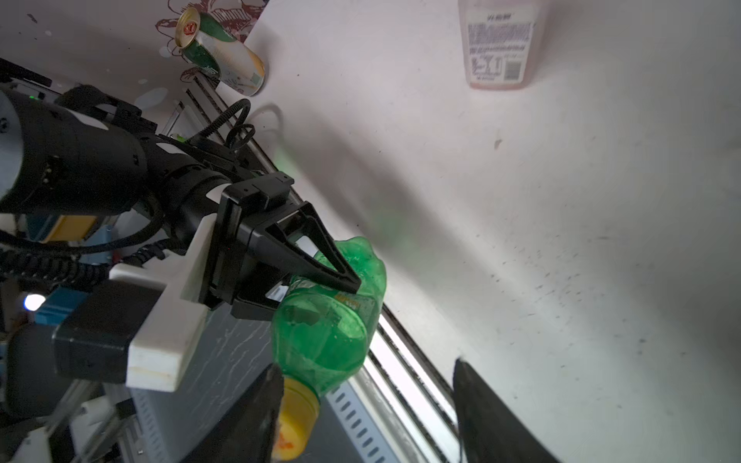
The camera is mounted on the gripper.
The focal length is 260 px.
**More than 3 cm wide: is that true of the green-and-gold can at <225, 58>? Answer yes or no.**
Yes

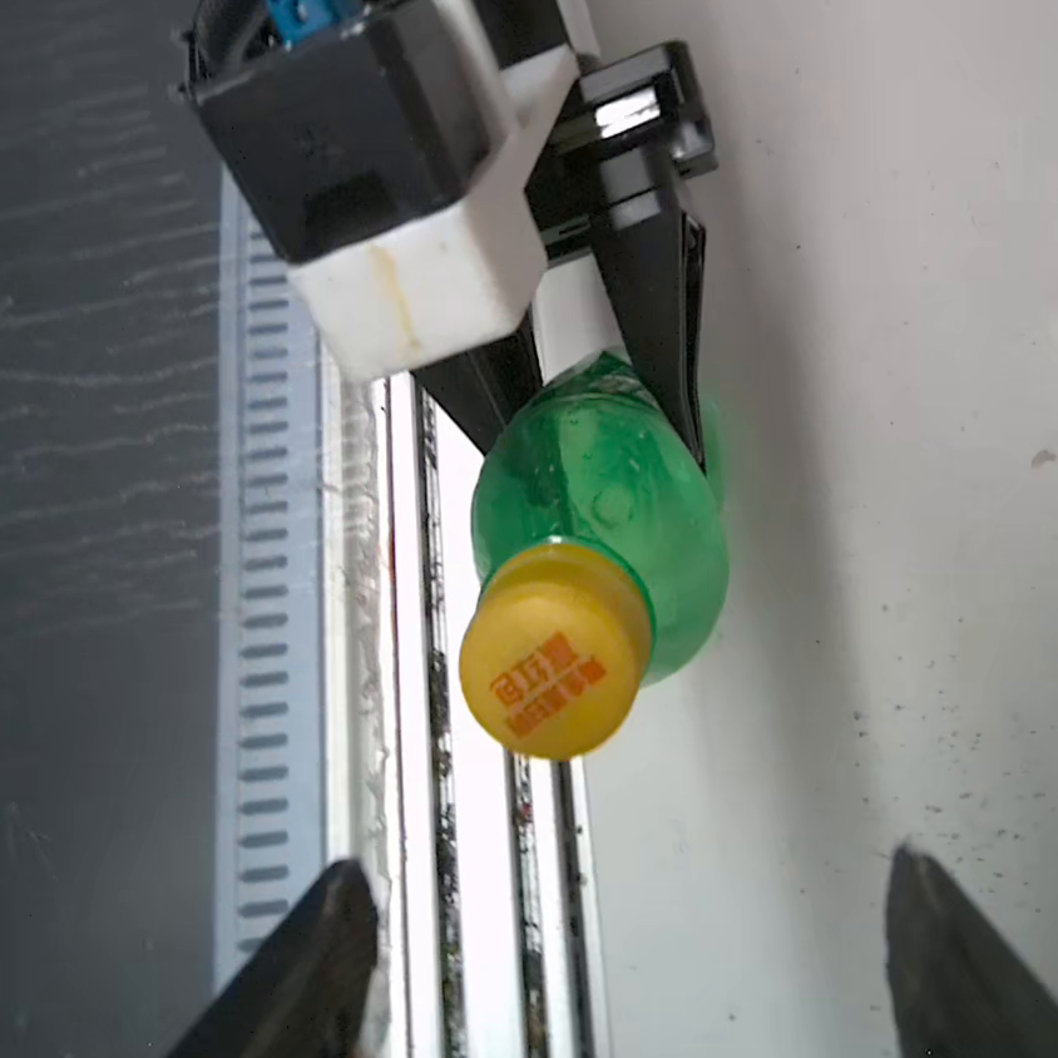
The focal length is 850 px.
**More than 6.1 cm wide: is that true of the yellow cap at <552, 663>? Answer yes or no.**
No

